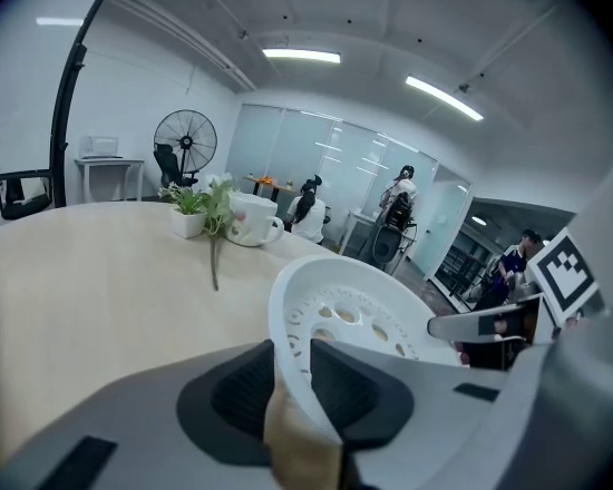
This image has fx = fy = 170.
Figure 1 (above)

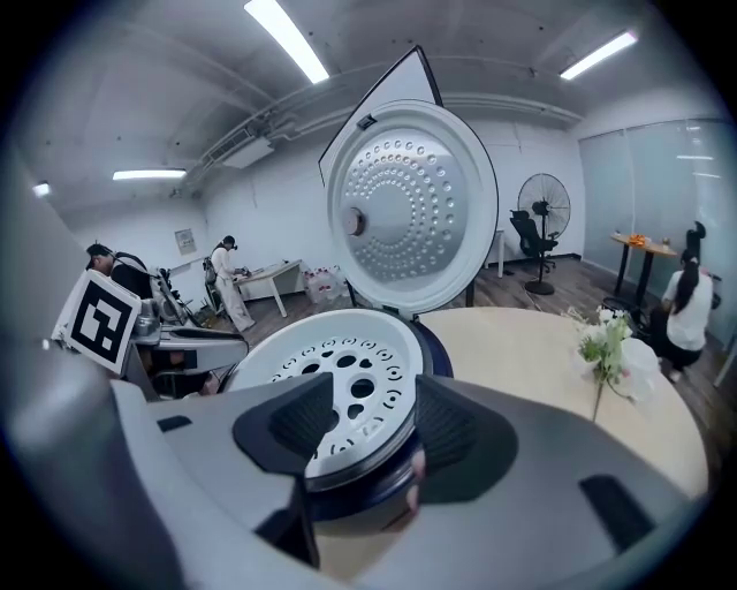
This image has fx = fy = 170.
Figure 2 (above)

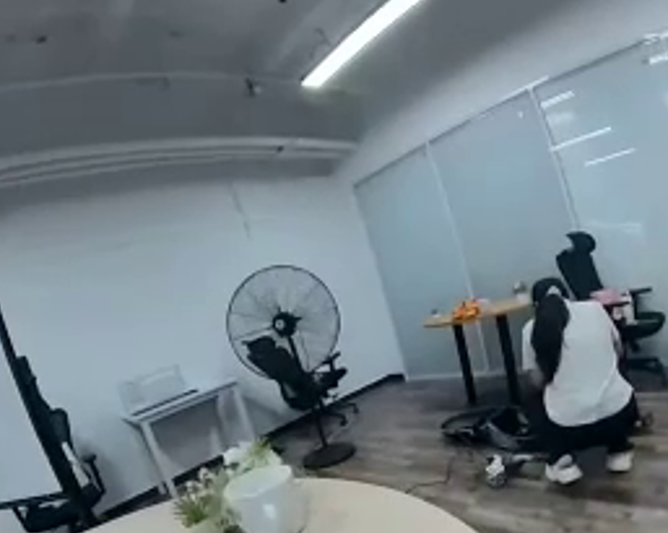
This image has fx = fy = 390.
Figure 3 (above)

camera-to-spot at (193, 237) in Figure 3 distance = 361 centimeters.
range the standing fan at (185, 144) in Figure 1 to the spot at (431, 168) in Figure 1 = 416 centimeters.
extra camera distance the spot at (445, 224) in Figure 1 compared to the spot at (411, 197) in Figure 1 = 141 centimeters.
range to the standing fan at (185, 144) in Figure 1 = 161 centimeters.
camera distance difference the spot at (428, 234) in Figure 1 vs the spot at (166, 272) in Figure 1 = 361 centimeters.
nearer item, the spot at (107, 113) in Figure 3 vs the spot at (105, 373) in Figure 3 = The spot at (105, 373) in Figure 3.
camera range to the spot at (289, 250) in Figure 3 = 416 centimeters.
